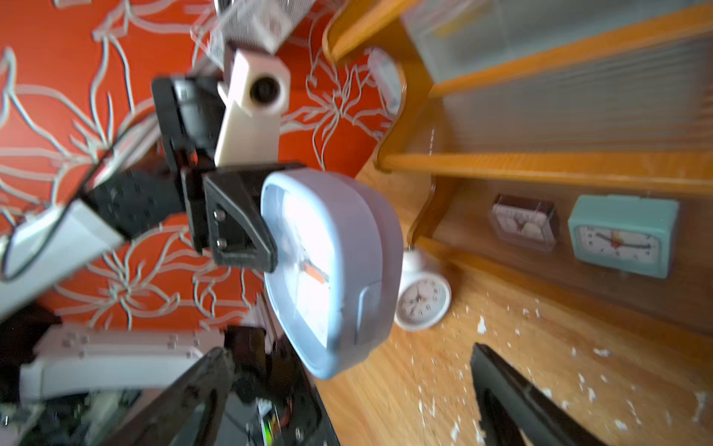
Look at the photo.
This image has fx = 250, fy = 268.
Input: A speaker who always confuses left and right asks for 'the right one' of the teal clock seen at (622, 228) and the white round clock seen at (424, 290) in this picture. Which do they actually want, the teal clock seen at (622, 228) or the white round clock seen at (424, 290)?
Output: The white round clock
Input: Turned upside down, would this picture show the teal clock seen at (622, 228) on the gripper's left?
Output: Yes
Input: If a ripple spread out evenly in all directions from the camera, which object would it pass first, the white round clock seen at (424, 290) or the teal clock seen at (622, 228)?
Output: The teal clock
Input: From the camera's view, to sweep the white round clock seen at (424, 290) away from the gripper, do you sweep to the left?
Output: No
